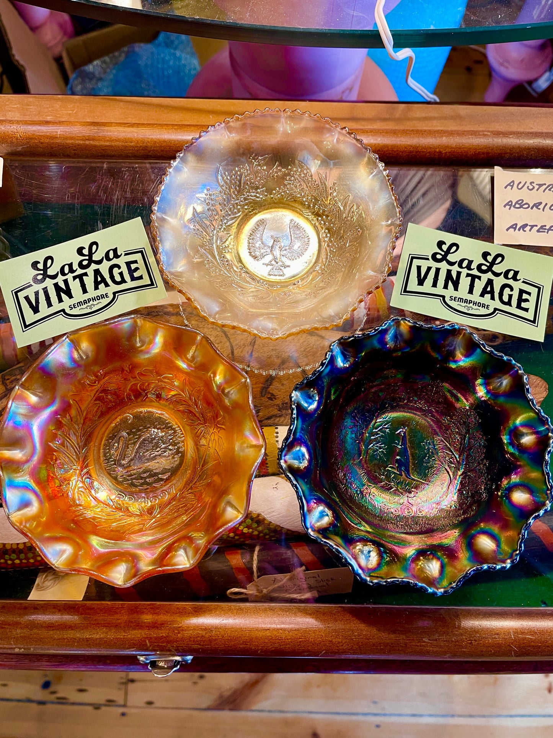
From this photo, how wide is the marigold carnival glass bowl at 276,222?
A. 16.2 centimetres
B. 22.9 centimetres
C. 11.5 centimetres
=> B. 22.9 centimetres
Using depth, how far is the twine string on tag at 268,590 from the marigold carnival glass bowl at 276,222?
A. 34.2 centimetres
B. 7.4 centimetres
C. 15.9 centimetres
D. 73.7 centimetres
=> A. 34.2 centimetres
